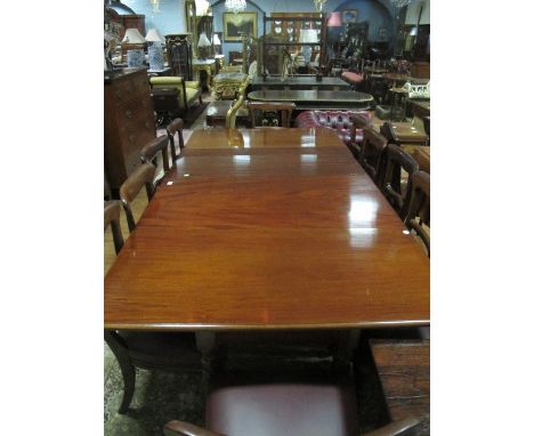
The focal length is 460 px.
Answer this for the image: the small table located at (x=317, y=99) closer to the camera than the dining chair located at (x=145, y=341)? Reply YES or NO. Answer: NO
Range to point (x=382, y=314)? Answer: 4.4 ft
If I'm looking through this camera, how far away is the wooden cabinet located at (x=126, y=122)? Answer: 11.8 ft
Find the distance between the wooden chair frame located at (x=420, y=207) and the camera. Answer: 6.2 ft
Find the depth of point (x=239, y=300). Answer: 4.5 ft
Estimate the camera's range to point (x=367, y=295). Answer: 4.5 ft
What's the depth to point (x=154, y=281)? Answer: 4.7 ft
